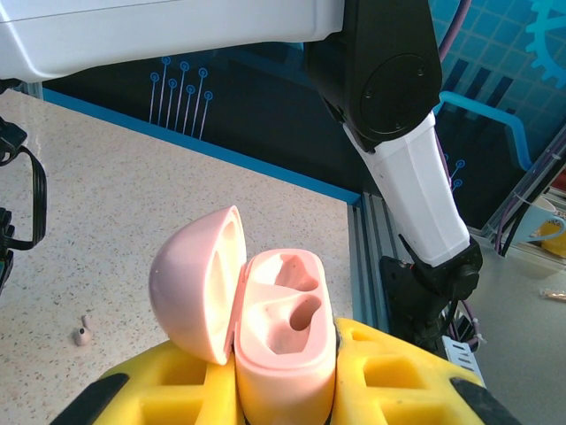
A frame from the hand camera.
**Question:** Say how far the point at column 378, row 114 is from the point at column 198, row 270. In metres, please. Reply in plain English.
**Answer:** I get 0.188m.

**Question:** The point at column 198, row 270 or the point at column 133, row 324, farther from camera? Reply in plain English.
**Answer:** The point at column 133, row 324 is farther.

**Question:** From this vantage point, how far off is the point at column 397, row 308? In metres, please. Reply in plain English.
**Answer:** Depth: 0.466m.

